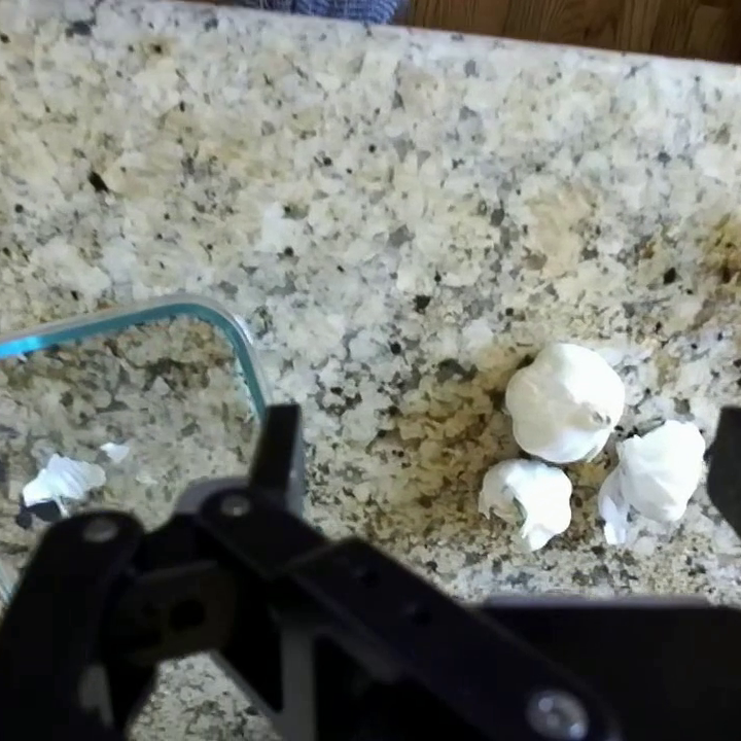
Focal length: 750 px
width of the smaller bulb at pixel <527, 501> in scene: 2.1 inches
range to the smaller bulb at pixel <527, 501>: 15.5 inches
viewer distance to the large bulb at pixel <564, 401>: 14.4 inches
